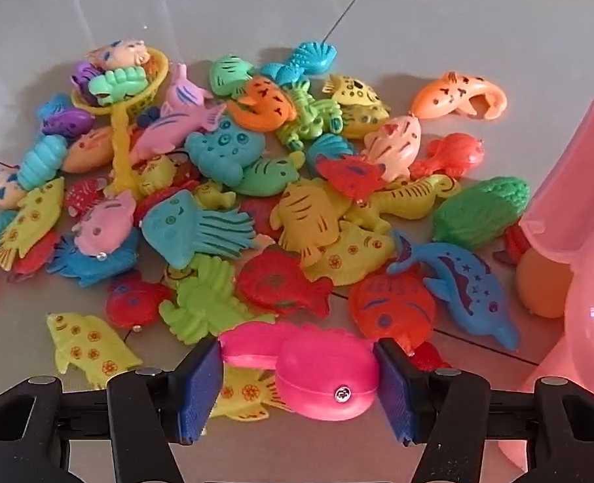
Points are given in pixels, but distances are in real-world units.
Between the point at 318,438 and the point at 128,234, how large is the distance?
0.147 m

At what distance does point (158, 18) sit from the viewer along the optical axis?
0.448 m

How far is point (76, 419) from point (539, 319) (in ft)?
0.815

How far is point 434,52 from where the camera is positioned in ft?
1.267

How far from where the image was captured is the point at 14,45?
461mm

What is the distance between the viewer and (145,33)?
43.3 centimetres

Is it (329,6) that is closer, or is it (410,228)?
(410,228)

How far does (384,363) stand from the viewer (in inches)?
4.68

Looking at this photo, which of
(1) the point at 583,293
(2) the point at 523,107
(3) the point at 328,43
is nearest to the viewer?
(1) the point at 583,293

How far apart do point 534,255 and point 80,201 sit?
28.1cm

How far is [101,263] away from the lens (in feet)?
0.895

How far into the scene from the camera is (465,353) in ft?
0.810

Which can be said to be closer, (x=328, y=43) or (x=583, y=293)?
(x=583, y=293)

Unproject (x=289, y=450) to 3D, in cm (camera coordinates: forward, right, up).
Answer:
(22.8, -0.4, -10.4)

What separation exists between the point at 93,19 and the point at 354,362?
49.8cm

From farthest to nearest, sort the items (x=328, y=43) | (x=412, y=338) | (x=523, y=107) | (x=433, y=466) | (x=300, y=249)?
(x=328, y=43), (x=523, y=107), (x=300, y=249), (x=412, y=338), (x=433, y=466)

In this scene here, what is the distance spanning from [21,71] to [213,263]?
0.351 meters

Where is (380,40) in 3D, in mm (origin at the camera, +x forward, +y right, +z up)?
(398, 73, 175)

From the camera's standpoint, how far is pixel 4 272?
296mm

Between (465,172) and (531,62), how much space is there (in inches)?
6.38

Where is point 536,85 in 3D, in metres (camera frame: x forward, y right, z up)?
(0.359, 0.200, 0.130)

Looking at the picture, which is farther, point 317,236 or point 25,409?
point 317,236

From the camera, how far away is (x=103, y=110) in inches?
12.97
